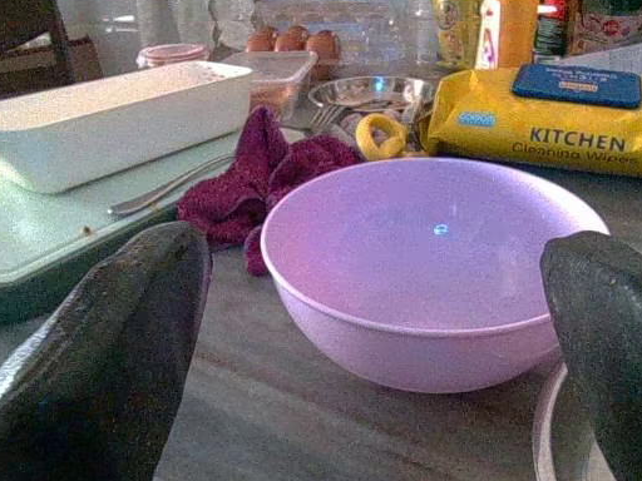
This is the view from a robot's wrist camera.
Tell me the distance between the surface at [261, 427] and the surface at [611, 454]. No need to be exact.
About 149 millimetres, straight-line.

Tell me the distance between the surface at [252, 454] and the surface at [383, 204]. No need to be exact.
About 127 millimetres, straight-line.

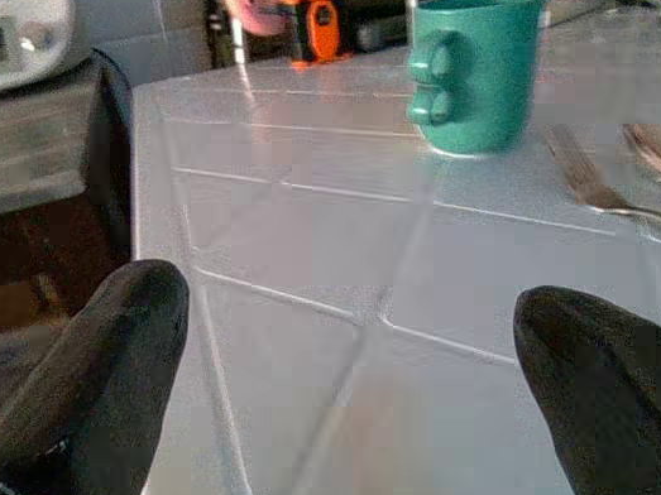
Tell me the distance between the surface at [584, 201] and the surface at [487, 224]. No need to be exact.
About 55 millimetres, straight-line.

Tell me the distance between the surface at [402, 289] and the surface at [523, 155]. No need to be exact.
About 163 millimetres, straight-line.

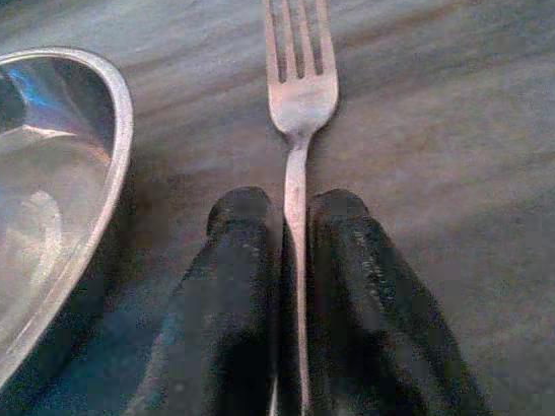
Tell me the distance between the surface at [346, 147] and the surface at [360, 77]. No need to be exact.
About 29 millimetres, straight-line.

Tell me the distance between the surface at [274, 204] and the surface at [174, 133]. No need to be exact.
About 52 millimetres, straight-line.

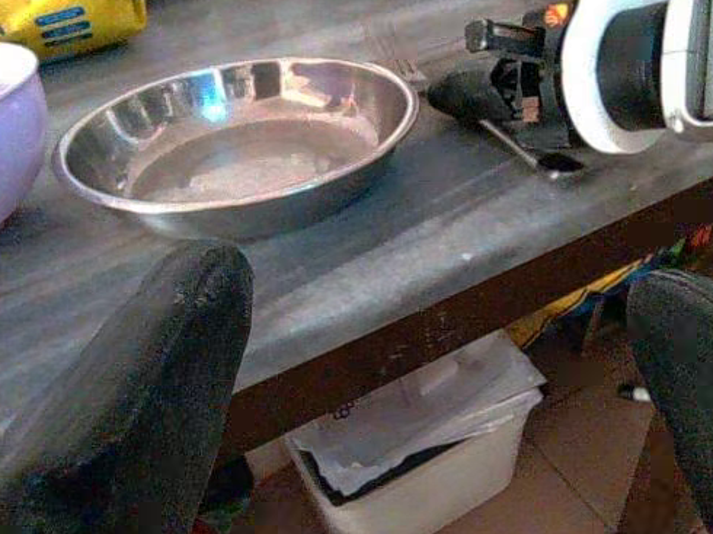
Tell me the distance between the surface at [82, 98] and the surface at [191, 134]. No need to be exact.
About 141 millimetres, straight-line.

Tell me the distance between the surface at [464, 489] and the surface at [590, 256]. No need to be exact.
About 670 millimetres, straight-line.

